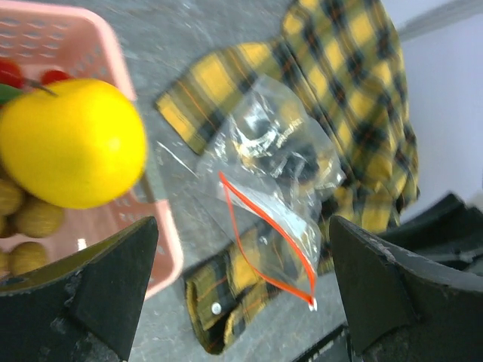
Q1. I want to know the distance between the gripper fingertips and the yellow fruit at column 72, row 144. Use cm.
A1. I'd put it at 10 cm.

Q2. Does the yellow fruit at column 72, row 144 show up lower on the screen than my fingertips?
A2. No.

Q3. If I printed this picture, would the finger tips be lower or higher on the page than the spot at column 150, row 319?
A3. In the picture, the finger tips appear higher than the spot at column 150, row 319.

